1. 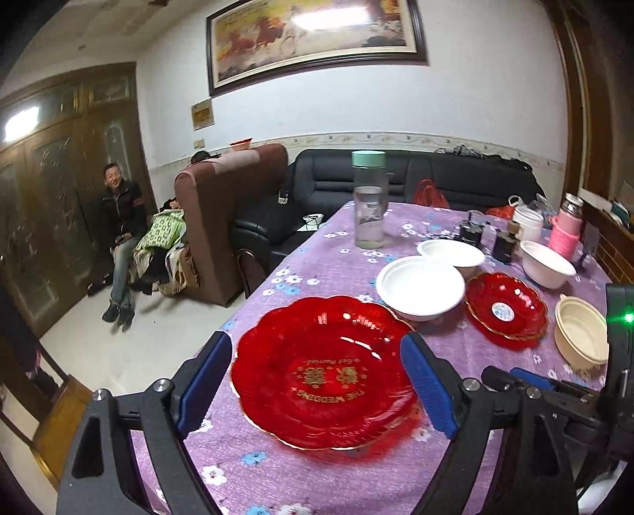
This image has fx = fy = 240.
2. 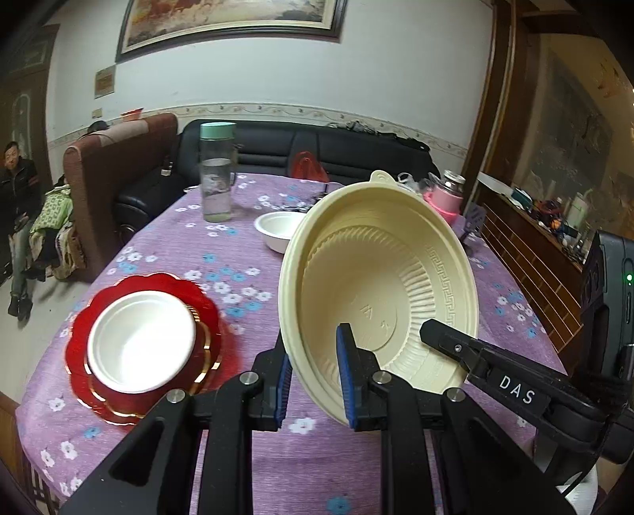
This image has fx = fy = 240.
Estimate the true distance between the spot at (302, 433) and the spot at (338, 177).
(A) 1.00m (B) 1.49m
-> B
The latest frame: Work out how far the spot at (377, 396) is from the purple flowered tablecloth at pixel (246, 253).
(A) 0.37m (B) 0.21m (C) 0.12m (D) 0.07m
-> A
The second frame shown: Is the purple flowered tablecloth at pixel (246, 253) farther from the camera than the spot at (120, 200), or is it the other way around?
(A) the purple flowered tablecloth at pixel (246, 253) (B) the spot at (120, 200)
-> B
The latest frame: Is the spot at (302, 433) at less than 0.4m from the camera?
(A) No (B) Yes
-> B
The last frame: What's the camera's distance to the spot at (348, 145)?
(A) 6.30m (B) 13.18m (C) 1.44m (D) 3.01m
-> C
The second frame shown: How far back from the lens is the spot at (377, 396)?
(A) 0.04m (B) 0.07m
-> B
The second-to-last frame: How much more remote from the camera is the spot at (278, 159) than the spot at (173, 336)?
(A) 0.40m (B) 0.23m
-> A
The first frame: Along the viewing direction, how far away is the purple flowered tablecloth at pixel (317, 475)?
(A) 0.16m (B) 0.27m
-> A
